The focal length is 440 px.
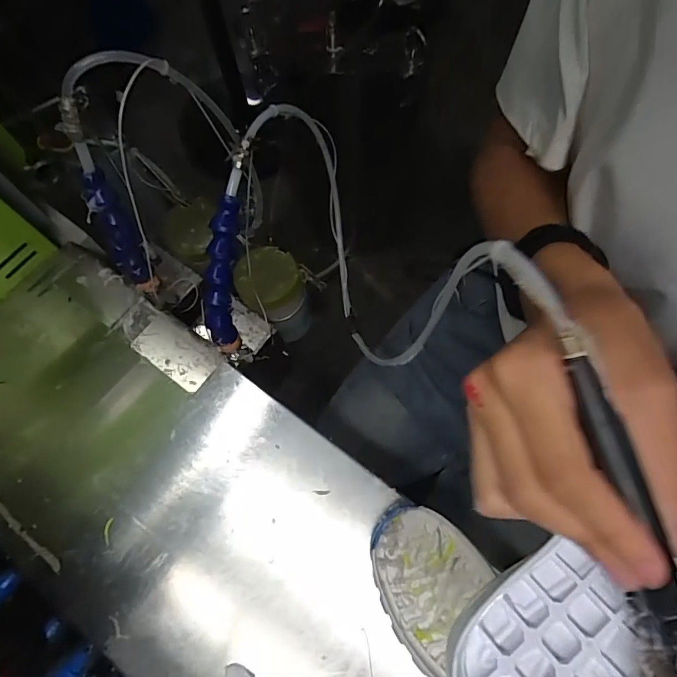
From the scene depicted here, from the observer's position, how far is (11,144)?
50.3cm

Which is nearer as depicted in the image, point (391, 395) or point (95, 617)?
point (95, 617)

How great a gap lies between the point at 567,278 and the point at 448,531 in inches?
9.13

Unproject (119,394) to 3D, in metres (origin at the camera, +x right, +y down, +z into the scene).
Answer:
(-0.210, 0.053, 0.425)

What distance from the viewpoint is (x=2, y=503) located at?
0.392 m

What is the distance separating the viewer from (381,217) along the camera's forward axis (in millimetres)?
1141

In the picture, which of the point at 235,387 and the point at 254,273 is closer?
the point at 235,387

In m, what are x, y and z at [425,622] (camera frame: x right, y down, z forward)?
(0.068, 0.222, 0.347)

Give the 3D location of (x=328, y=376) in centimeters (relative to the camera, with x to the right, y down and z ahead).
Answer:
(-2.9, 10.4, 123.4)

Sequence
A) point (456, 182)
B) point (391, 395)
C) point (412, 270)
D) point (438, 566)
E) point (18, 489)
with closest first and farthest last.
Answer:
point (438, 566)
point (18, 489)
point (391, 395)
point (456, 182)
point (412, 270)

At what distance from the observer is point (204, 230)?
51.7 centimetres

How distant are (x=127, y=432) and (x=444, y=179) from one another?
944mm

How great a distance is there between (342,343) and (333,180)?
773mm

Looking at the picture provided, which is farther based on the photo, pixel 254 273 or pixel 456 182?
pixel 456 182

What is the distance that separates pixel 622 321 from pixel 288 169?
37.75 inches

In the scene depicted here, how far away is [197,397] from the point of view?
0.419 meters

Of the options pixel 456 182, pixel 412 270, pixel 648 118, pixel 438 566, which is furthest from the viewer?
pixel 412 270

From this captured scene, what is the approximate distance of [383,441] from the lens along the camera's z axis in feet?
1.814

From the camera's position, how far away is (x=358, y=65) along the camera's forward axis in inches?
27.98

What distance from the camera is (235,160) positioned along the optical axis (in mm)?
349

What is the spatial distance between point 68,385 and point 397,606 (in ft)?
1.172

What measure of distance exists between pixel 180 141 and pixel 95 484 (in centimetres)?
101.8

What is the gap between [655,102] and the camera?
21.7 centimetres
